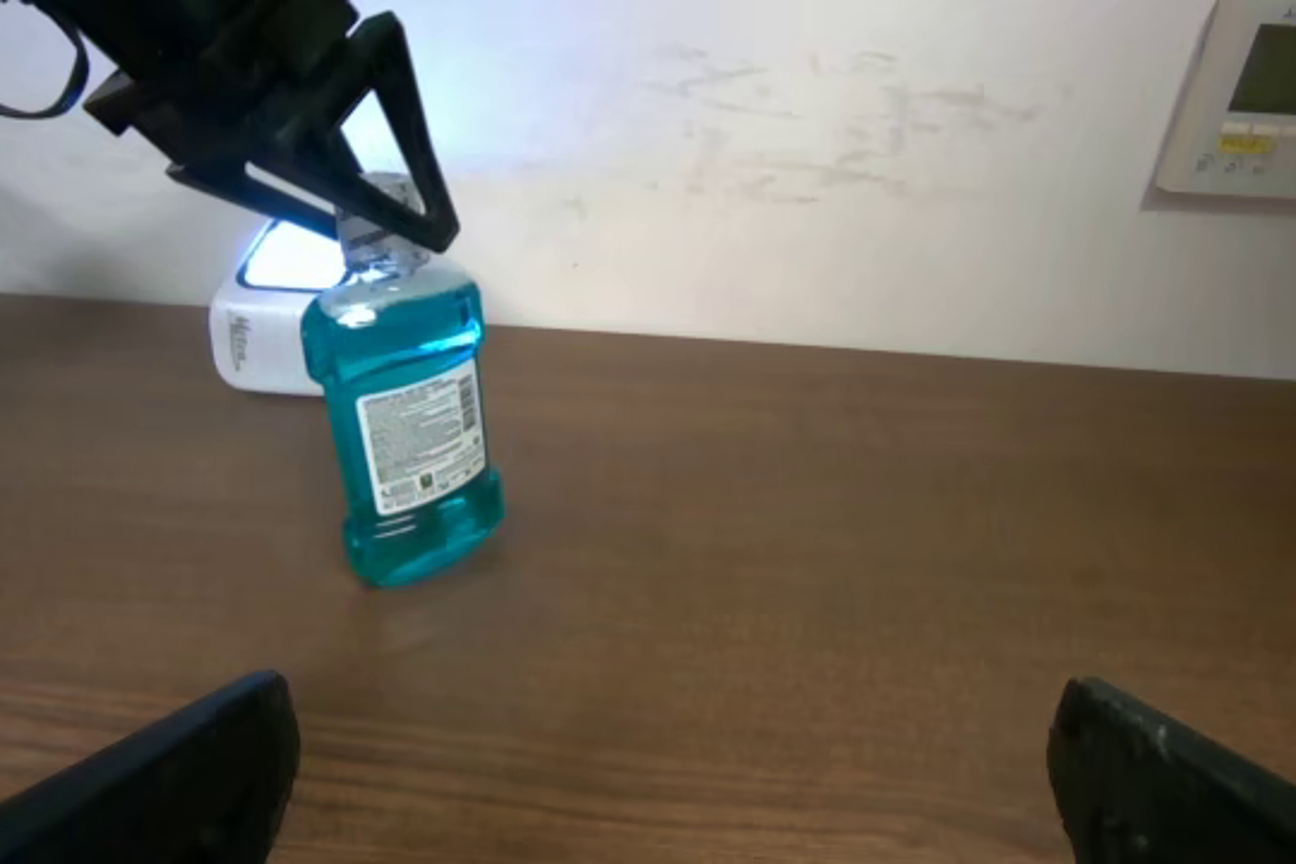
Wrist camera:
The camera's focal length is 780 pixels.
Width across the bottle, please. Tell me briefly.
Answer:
Close to 2.4 inches.
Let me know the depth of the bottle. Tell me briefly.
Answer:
Somewhere near 11.9 inches.
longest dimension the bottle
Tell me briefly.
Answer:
Around 5.7 inches, longest side.
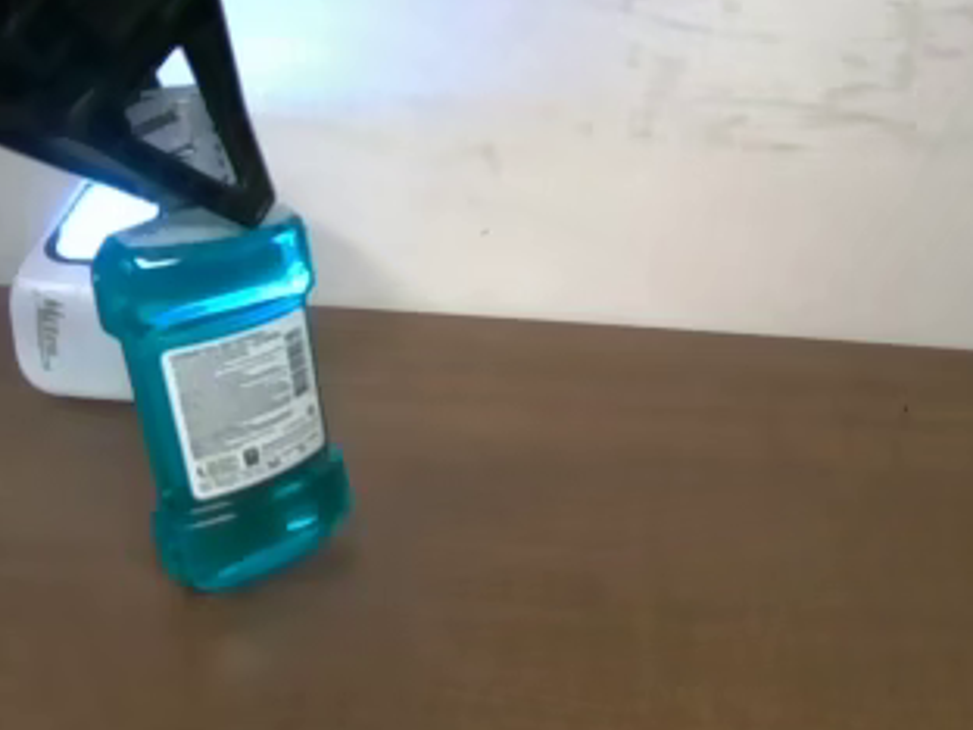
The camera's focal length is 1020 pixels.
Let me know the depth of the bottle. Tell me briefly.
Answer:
Somewhere near 12.5 inches.
